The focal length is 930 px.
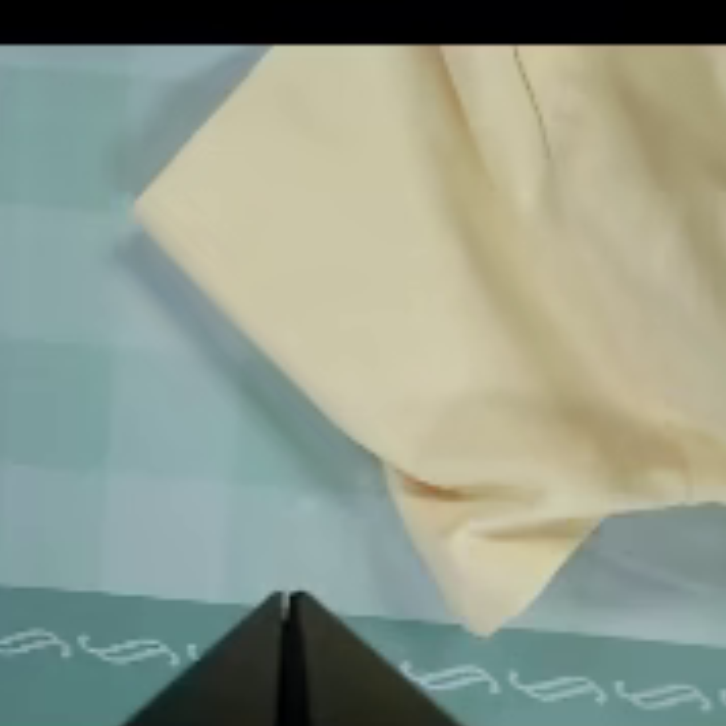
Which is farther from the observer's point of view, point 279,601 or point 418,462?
point 418,462

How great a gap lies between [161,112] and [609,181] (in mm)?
141

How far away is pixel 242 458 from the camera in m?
0.305

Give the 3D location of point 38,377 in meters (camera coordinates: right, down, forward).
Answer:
(-0.105, 0.004, 0.296)

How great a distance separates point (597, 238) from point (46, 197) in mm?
174

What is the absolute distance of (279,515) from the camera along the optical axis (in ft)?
1.010

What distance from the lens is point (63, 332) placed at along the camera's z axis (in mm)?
296

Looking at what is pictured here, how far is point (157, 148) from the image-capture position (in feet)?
0.959

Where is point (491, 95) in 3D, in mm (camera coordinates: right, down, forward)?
(39, -82, 301)

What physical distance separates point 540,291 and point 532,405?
36 mm

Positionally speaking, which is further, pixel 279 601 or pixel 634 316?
pixel 634 316

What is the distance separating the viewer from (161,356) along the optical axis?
300 millimetres

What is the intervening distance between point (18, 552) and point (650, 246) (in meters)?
0.227

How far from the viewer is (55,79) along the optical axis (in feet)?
0.941

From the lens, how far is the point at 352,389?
30.2 cm

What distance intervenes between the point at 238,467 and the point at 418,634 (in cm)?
8.4

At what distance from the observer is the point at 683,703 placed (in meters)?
0.326

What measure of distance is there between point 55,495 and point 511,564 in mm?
155

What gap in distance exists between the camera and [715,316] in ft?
1.000

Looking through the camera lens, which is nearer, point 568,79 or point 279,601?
point 279,601

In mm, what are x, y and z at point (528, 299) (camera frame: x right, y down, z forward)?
(52, -20, 307)
